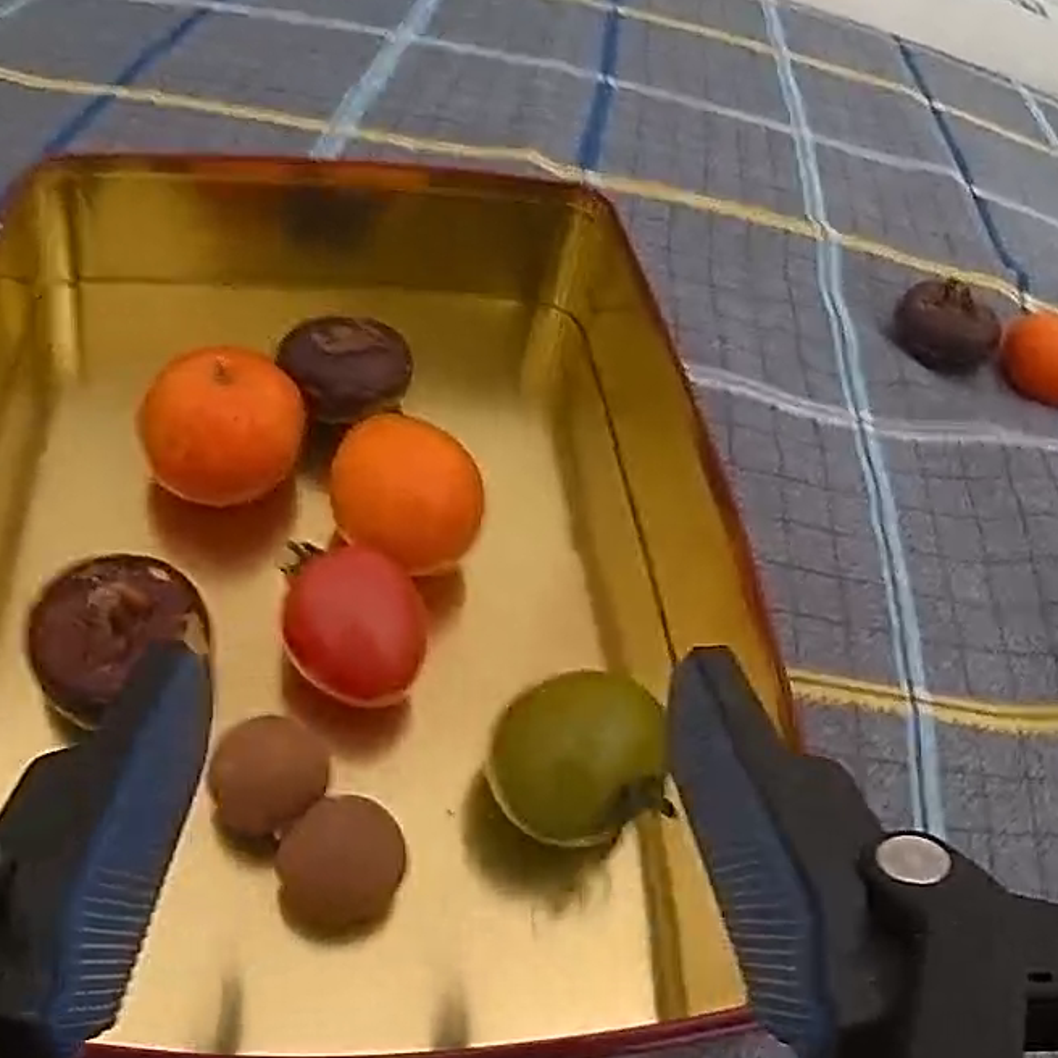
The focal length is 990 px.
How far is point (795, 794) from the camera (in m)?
0.080
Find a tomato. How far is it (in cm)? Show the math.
Location: (352, 603)
Edge pixels: (339, 701), (370, 549)
Size in pixels = sqrt((370 - 339)**2 + (701 - 549)**2) = 155 px
Actual size ~ 3.3 cm
Distance = focal length * actual size / size in pixels = 990 * 3.3 / 155 = 21.1 cm
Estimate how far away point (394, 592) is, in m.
0.207
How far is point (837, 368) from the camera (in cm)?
33.2
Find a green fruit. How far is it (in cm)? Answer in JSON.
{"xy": [576, 763], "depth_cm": 18.1}
